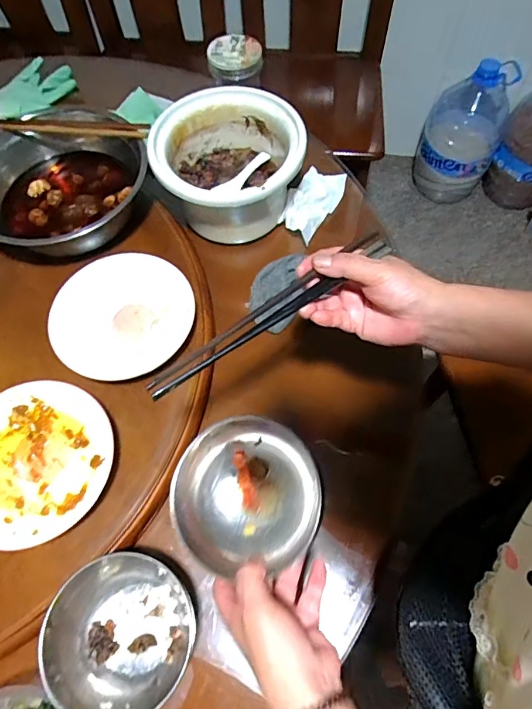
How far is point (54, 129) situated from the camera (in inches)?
25.61

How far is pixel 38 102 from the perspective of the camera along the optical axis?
80.9 centimetres

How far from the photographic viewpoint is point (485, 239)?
4.907 feet

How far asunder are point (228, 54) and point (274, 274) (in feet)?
1.111

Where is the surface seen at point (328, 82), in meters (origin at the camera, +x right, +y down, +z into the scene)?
(0.192, -0.830, 1.400)

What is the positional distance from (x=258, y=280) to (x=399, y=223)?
1075mm

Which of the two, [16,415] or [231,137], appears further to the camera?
[231,137]

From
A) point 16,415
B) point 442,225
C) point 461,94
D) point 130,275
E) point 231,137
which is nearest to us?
point 16,415

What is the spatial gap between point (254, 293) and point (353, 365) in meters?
0.172

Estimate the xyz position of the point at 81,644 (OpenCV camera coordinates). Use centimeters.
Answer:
(-18.9, 29.6, 47.0)

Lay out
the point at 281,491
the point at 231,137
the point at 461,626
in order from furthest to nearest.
the point at 231,137 > the point at 281,491 > the point at 461,626

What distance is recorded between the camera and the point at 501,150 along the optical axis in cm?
136.7

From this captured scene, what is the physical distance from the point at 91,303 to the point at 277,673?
0.450 meters

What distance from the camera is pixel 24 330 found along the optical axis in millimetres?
595

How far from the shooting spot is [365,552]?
51.9 centimetres

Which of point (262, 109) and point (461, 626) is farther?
point (262, 109)

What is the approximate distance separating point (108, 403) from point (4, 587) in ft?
0.701

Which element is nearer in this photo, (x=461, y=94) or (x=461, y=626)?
(x=461, y=626)

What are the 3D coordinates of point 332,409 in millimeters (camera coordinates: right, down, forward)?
(93, 77, 642)

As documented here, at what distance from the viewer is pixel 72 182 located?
68.3cm

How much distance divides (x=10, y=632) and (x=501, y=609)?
17.82 inches

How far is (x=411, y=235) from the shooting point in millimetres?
1558

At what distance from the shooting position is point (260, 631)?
317mm
